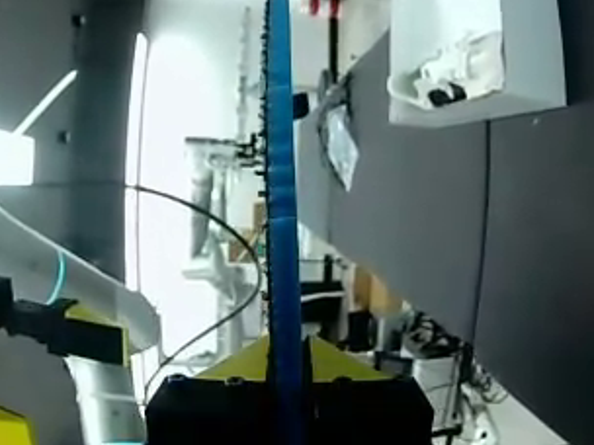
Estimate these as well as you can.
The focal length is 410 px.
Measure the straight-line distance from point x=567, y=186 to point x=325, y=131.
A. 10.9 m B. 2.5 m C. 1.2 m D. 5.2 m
C.
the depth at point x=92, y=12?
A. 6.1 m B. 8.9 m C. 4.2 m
C.
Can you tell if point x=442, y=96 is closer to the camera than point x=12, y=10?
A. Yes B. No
A.
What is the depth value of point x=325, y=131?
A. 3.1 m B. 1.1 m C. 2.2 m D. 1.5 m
D.
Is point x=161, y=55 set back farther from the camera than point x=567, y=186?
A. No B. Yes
B.
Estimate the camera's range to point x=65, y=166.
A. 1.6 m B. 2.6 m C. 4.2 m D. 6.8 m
C.
